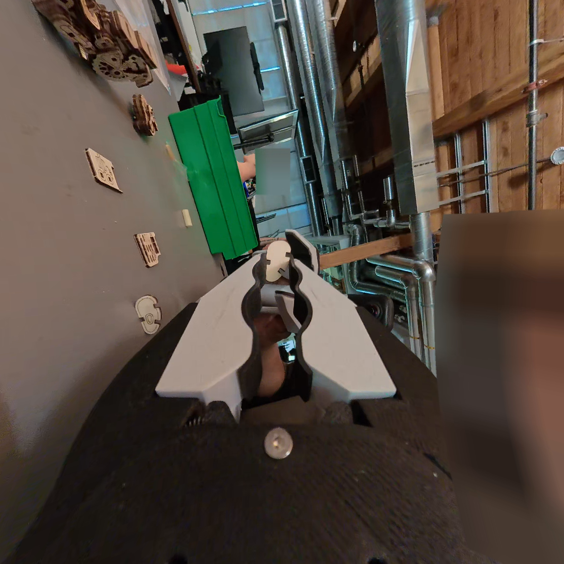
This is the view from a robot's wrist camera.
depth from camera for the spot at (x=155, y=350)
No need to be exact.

Approximately 8 cm.

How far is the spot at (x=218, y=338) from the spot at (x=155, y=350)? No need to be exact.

Approximately 2 cm.

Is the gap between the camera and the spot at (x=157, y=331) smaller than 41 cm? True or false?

True.

